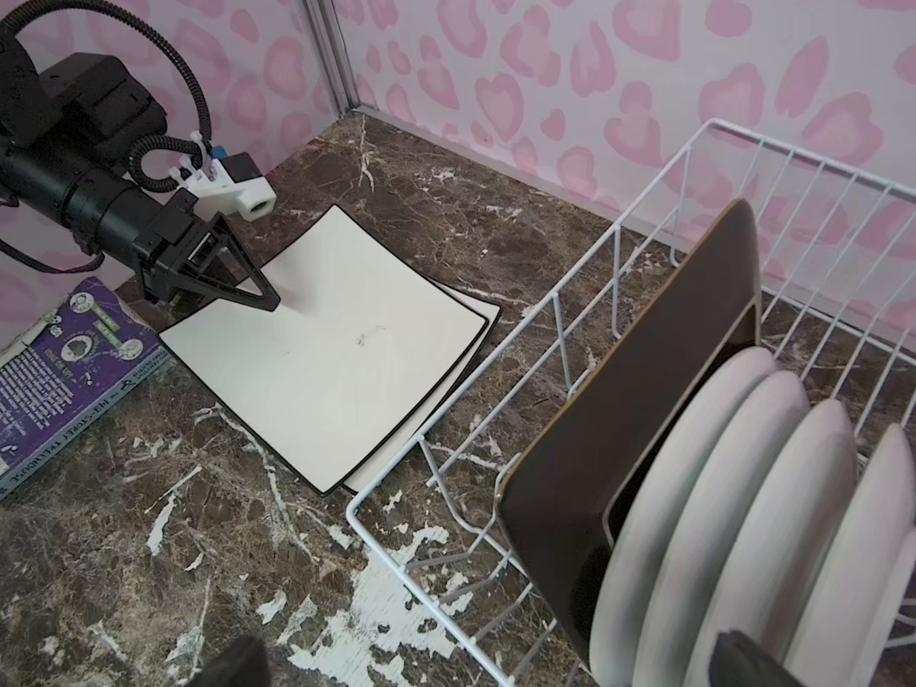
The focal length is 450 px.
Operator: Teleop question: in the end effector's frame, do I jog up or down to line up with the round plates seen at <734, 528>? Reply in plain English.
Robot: Shift down.
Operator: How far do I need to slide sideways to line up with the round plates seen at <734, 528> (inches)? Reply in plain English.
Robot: My estimate is 4.1 in right.
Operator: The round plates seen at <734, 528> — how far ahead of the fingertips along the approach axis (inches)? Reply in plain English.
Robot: Still 3.2 in.
